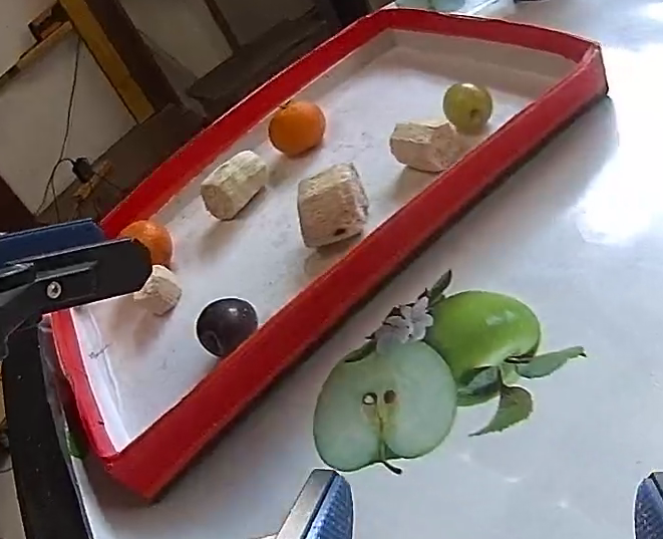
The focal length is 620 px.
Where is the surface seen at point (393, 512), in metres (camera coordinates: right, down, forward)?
(0.018, 0.078, 0.189)

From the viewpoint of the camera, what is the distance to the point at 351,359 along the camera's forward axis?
0.245 m

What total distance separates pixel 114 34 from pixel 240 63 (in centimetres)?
58.5

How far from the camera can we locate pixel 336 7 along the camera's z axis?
6.479 feet

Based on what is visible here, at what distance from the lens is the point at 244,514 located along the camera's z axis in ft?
0.713

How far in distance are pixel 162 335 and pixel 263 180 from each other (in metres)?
0.108

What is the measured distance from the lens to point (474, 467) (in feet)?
0.608

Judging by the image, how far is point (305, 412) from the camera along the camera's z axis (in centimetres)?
23.8

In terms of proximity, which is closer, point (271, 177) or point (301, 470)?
point (301, 470)

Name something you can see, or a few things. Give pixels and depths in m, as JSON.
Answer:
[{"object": "dark plum", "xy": [227, 323], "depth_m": 0.263}, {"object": "red-rimmed tray", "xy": [374, 276], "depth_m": 0.249}]

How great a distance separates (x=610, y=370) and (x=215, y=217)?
0.258 metres

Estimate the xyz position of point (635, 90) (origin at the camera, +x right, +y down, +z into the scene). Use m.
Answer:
(0.153, -0.097, 0.284)

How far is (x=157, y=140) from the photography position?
1.926 metres

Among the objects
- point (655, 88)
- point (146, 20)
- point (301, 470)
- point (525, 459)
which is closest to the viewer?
point (525, 459)

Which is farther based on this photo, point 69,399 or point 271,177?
point 271,177

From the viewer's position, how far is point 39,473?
29.6cm

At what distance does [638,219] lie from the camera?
222 mm

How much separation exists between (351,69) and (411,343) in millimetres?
263
